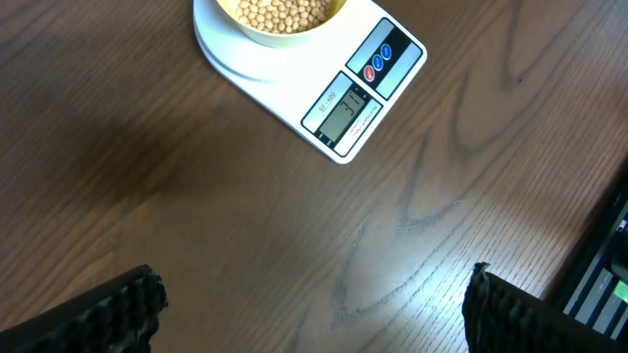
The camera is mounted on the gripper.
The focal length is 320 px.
the scale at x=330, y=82 vert. offset from the gripper's centerline, wrist cam: Up: 1.8 cm
forward reach from the gripper tips to the scale: 24.6 cm
gripper tip distance to the bowl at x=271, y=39: 22.2 cm
the scale horizontal side vs hand: Right
